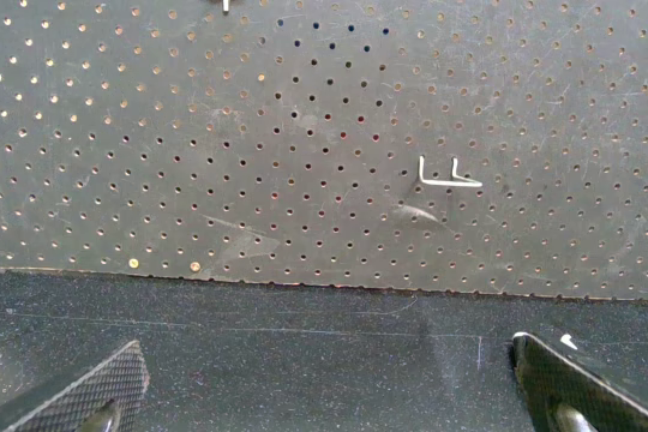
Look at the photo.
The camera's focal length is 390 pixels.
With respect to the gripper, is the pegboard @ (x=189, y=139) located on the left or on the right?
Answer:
left
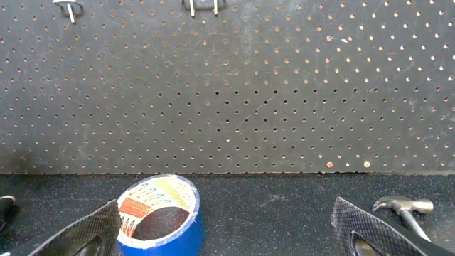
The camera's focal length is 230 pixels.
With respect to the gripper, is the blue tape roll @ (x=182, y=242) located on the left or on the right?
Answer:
left
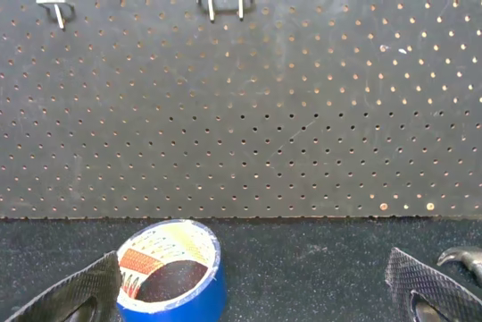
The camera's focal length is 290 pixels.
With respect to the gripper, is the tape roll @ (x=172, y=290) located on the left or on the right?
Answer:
left
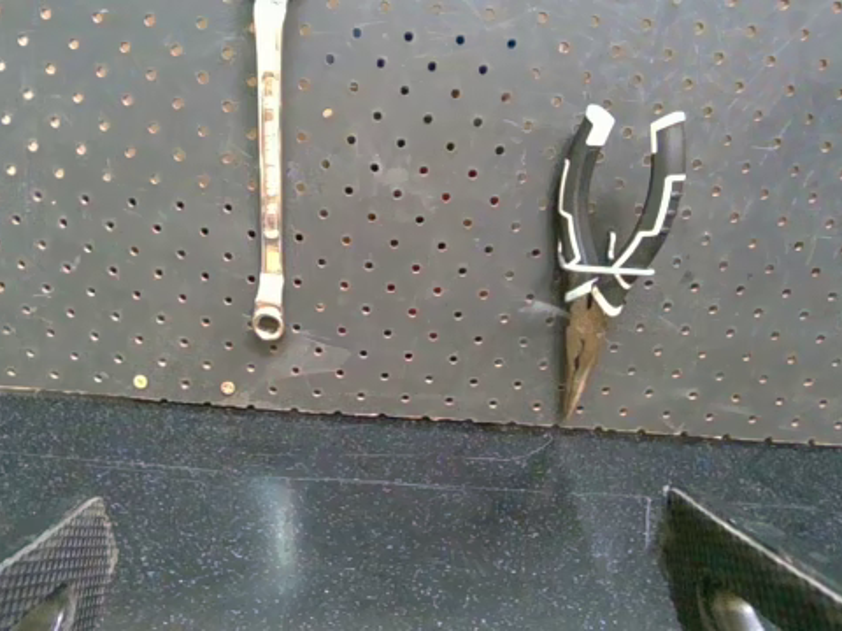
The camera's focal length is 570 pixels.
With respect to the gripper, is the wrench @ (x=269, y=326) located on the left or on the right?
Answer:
left
